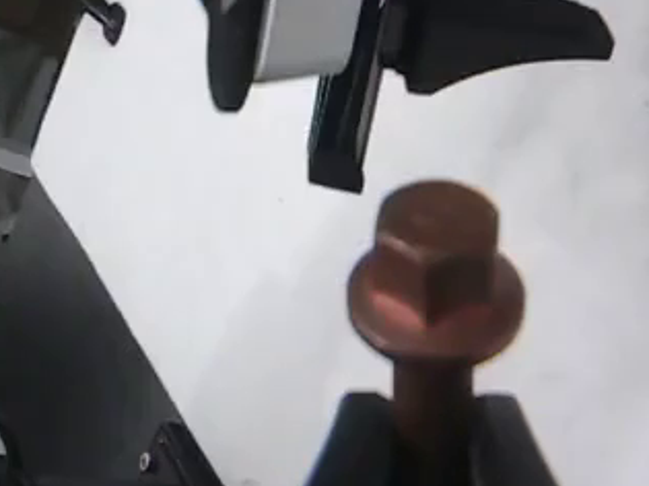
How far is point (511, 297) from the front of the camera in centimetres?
10.0

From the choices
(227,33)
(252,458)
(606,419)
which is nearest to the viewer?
(227,33)

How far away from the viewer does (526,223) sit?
1.285ft

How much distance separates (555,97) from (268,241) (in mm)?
178

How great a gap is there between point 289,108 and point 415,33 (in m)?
0.248

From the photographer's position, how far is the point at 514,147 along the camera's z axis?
0.401 m

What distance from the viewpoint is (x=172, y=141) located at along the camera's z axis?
59.6 cm

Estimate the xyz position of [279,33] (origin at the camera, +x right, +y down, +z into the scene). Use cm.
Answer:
(-0.9, -4.3, 20.8)

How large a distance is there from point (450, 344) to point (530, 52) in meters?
0.206

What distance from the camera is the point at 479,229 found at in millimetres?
97

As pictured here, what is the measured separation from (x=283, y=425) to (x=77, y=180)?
263 mm

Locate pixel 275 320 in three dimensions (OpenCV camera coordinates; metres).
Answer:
(-0.023, 0.037, 0.497)

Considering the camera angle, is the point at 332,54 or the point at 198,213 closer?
the point at 332,54

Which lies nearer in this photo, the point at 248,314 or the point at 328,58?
the point at 328,58

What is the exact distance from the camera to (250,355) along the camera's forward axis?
1.664ft

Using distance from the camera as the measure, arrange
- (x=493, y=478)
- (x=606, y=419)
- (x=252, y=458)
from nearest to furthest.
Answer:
(x=493, y=478), (x=606, y=419), (x=252, y=458)

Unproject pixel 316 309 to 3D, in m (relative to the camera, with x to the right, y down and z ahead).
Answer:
(-0.003, 0.031, 0.477)

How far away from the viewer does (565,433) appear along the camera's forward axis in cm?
36.4

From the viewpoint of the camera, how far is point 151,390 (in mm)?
566

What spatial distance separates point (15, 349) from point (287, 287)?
0.269m

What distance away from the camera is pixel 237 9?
205 millimetres

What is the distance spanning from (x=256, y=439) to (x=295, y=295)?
6.9 centimetres
